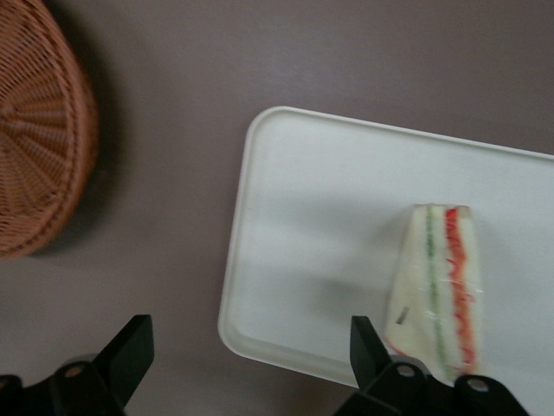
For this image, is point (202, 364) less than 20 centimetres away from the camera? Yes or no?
No
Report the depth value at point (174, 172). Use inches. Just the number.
13.6
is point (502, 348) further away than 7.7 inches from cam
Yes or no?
Yes
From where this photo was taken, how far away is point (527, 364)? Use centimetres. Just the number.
32.5
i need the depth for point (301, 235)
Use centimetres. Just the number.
33.7
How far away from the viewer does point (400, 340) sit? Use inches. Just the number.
12.1
